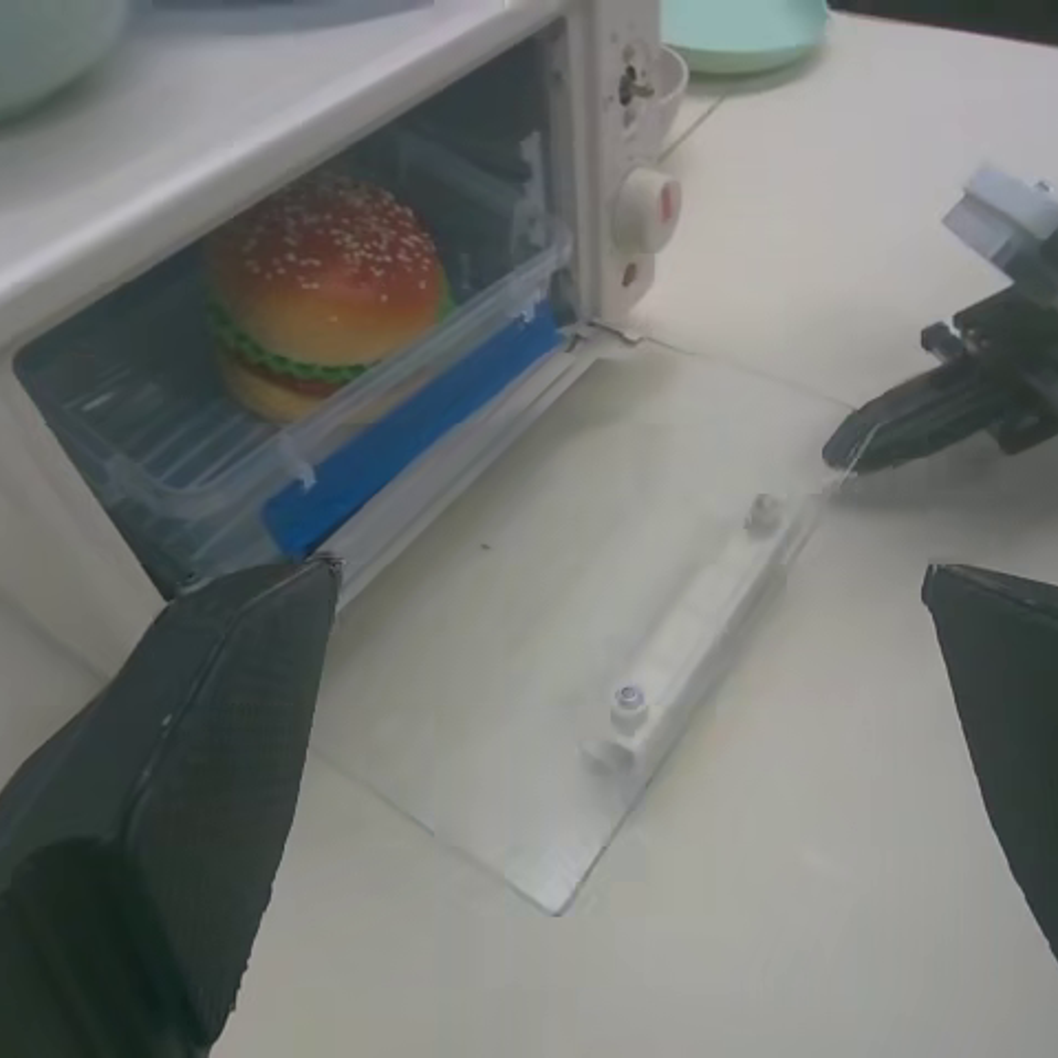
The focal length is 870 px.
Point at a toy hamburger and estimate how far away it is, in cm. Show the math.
Pixel: (327, 274)
Endpoints: (219, 351), (415, 216)
Span in pixels = sqrt((415 - 219)^2 + (351 - 216)^2) = 238 px
Physical span: about 8.4 cm
Depth = focal length * physical span / span in pixels = 870 * 8.4 / 238 = 30.7 cm
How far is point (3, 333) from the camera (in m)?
0.183
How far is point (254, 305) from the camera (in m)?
0.290
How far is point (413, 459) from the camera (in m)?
0.314
